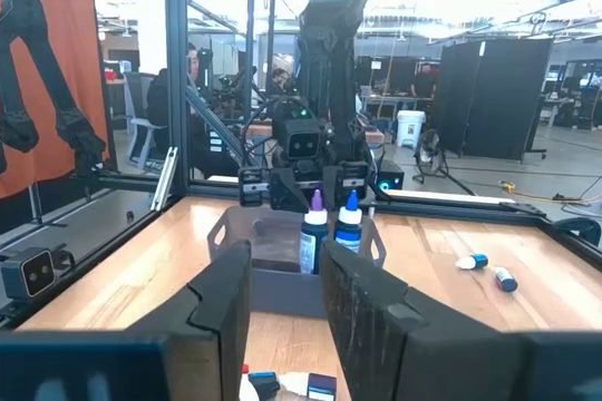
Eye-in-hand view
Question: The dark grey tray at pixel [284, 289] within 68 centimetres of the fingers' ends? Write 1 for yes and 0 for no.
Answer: 1

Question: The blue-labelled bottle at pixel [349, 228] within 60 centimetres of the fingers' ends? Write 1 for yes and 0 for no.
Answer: 1

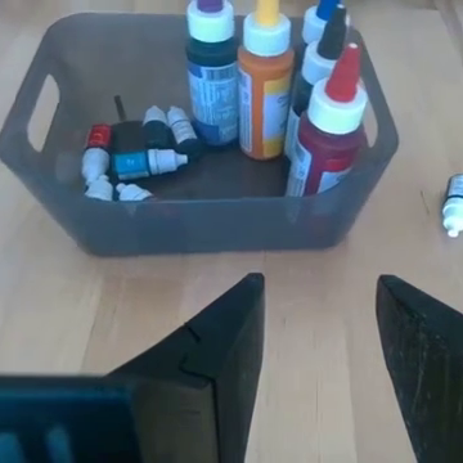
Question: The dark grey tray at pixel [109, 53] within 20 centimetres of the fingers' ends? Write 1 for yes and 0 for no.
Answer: 0

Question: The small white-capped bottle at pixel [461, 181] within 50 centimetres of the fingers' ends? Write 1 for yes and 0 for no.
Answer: 1

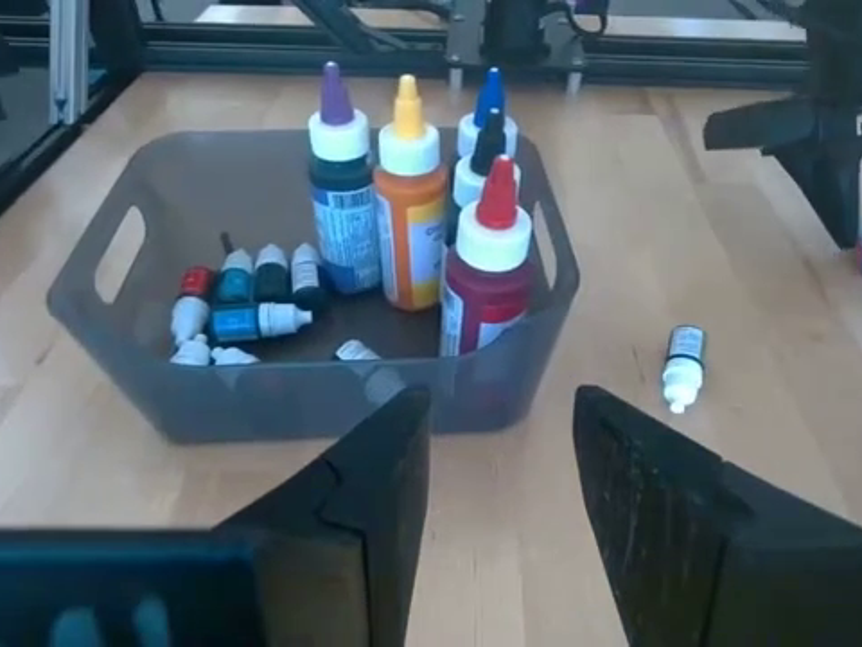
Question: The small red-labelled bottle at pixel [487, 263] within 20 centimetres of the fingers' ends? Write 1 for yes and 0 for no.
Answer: 1

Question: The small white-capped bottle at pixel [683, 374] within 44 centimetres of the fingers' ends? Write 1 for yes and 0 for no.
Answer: 1

